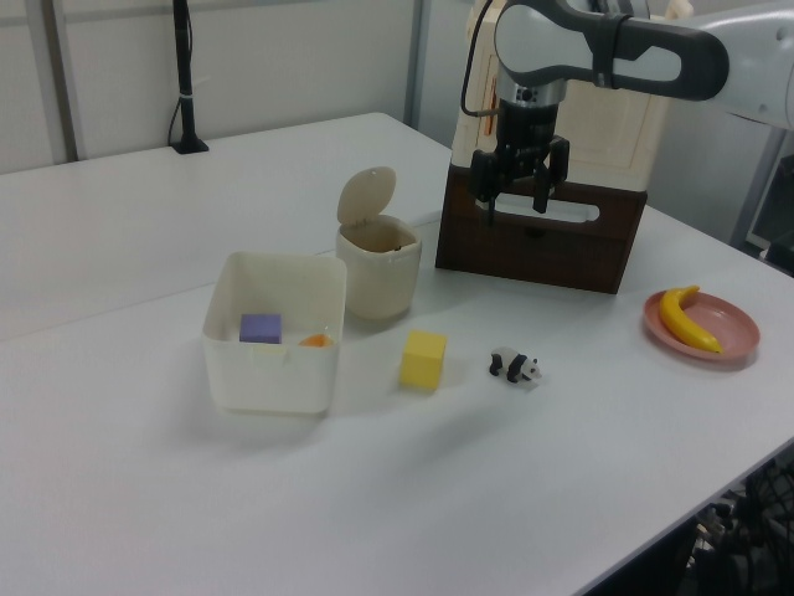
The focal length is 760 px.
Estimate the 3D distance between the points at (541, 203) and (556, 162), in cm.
6.0
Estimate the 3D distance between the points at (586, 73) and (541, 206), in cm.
33.3
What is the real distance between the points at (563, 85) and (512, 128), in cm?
7.9
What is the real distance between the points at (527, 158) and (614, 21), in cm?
29.8
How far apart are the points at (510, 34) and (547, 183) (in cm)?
29.3
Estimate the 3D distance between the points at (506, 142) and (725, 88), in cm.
33.3
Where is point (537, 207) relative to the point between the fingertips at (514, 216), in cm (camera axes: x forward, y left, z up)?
1.9, -3.6, 1.4
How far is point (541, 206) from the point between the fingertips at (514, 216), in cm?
4.4
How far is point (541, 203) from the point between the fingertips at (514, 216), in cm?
4.5
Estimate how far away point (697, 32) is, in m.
0.651
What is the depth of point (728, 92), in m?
0.657
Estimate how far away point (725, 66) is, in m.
0.646
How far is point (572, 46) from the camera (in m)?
0.729
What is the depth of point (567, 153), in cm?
101.4
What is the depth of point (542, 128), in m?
0.938
